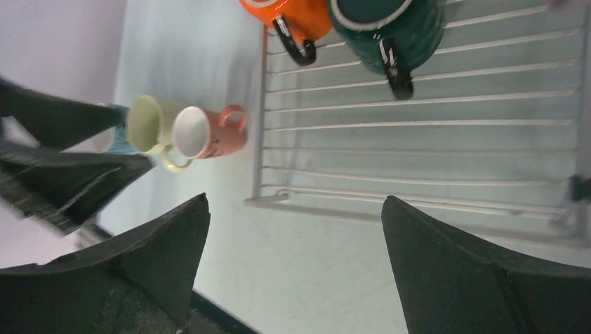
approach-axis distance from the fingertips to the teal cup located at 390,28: 5.4 inches
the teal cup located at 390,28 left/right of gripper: right
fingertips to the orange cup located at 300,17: 8.6 inches
